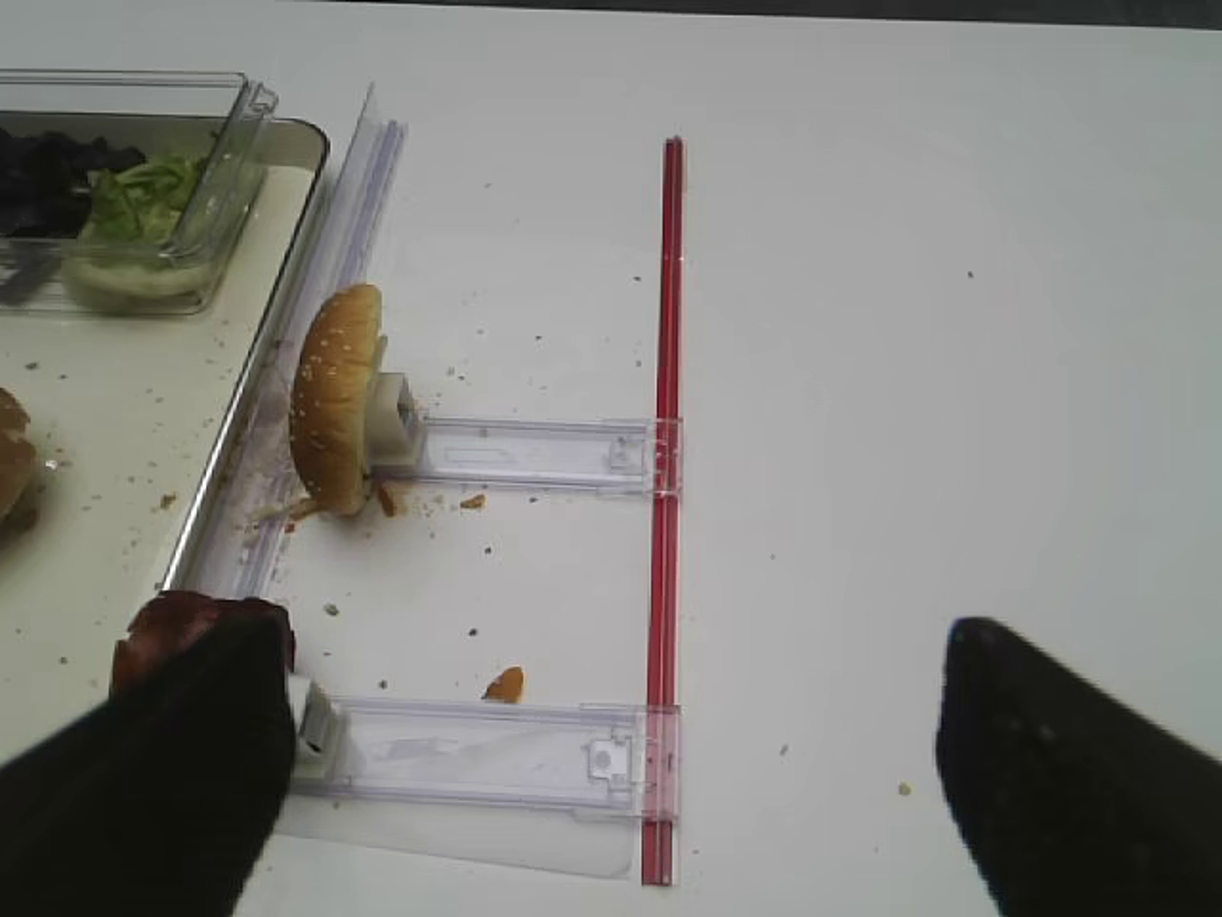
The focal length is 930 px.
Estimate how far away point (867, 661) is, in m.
0.356
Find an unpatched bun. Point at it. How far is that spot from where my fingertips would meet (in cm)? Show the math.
Where the fingertips would meet: pixel (614, 687), depth ≈ 11.9 cm
Unpatched bun: pixel (340, 352), depth ≈ 34.3 cm
Forward = object depth - fingertip depth = 34.3 - 11.9 = 22.4 cm
Right of the fingertips ≈ -10.1 cm
Down from the fingertips ≈ -6.1 cm
Total distance = √(forward² + right² + down²) = √(22.4² + (-10.1)² + (-6.1)²) = 25.3 cm
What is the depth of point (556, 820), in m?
0.320
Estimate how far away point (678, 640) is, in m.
0.360
